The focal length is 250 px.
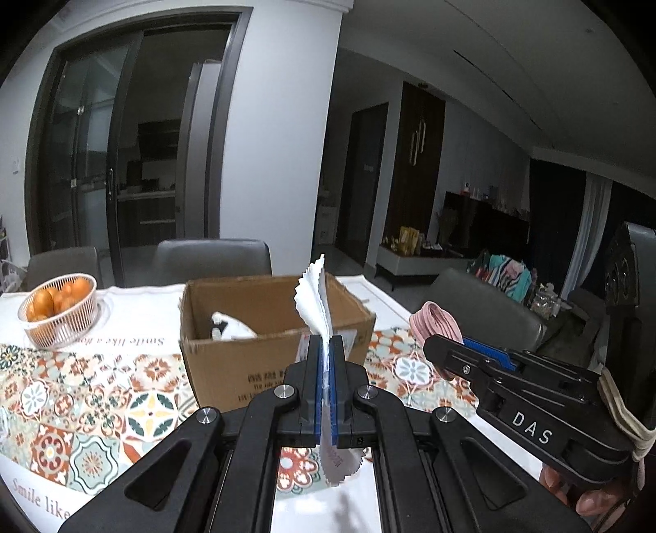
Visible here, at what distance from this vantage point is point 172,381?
327 millimetres

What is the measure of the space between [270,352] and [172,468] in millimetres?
216

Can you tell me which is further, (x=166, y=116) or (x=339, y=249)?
(x=339, y=249)

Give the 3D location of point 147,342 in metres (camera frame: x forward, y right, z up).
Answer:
(0.395, -0.348, -0.124)

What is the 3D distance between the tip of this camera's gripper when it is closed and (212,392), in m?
0.20

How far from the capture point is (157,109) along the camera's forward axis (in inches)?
86.40

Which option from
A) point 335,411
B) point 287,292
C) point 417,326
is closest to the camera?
point 335,411

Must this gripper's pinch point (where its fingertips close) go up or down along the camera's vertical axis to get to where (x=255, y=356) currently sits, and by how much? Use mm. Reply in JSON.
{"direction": "down", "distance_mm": 48}

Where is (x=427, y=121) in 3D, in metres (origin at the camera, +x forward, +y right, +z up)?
(2.271, 1.153, 1.775)

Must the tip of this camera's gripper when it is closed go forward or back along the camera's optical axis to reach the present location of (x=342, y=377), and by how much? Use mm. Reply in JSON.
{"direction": "back", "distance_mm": 44}

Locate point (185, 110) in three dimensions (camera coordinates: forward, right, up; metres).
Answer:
(1.168, -0.897, 1.080)

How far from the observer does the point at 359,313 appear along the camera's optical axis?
0.34 metres

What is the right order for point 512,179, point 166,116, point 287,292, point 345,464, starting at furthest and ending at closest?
1. point 512,179
2. point 166,116
3. point 287,292
4. point 345,464

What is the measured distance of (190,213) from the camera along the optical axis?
4.578 feet

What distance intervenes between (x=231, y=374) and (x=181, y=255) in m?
0.54

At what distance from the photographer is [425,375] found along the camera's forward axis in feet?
1.38

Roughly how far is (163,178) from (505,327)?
12.526 ft

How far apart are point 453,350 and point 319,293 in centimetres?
8.7

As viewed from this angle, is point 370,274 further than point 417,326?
Yes

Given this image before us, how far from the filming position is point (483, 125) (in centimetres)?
252.7

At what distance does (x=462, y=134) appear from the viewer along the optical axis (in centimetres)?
250.1

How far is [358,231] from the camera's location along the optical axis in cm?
324.1

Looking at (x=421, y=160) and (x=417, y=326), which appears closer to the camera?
(x=417, y=326)

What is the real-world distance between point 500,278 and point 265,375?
1.39 metres

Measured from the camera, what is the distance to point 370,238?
9.717 feet

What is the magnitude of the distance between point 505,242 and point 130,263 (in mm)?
5275

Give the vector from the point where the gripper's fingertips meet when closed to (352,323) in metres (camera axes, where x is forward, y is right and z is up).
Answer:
(0.162, 0.033, -0.017)
